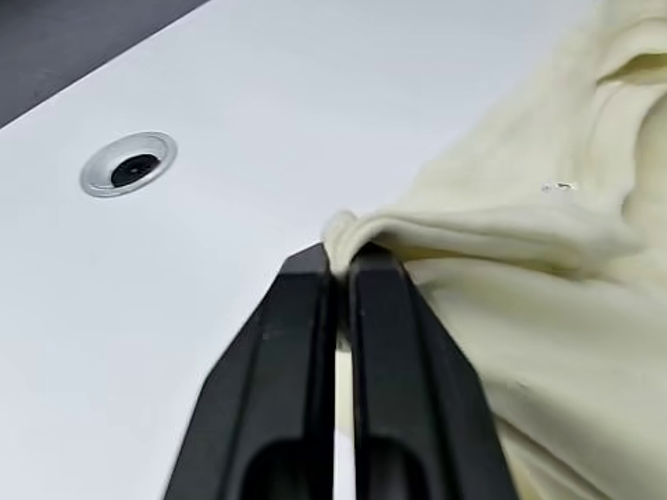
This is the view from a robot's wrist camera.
<question>For this photo, is the spot at pixel (21, 420) or the spot at pixel (286, 92) closer to the camera?</question>
<answer>The spot at pixel (21, 420).</answer>
<question>I'm checking: the spot at pixel (406, 13) further than 680 millimetres from the camera?</question>
<answer>No.</answer>
<question>I want the one farther from the camera, the spot at pixel (594, 102) or the spot at pixel (448, 17).</question>
<answer>The spot at pixel (448, 17).</answer>
<question>Distance from camera to the spot at pixel (228, 36): does it exceed 500 millimetres?</question>
<answer>No.</answer>
<question>Given 100 millimetres, is the spot at pixel (95, 292) nearer the camera than that?</question>
<answer>No.</answer>
